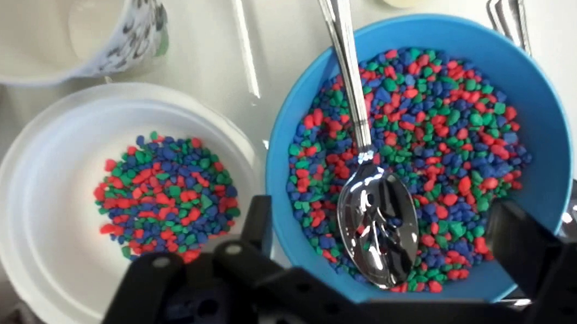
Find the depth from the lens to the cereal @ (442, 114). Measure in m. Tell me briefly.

Approximately 0.244 m.

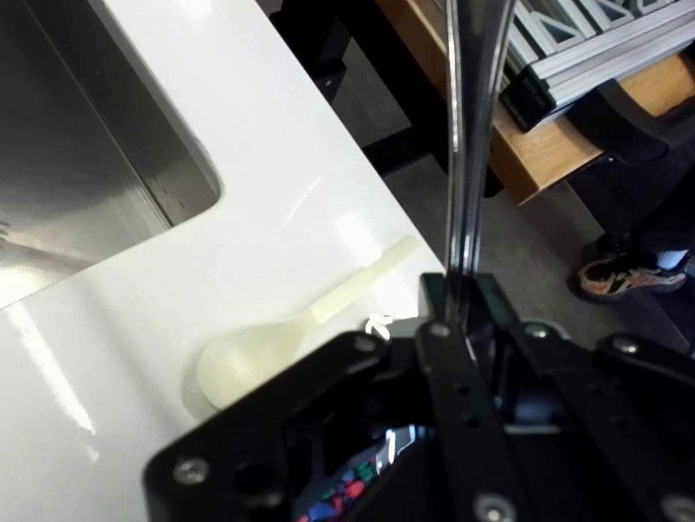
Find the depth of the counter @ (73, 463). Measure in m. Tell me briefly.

Approximately 0.222 m.

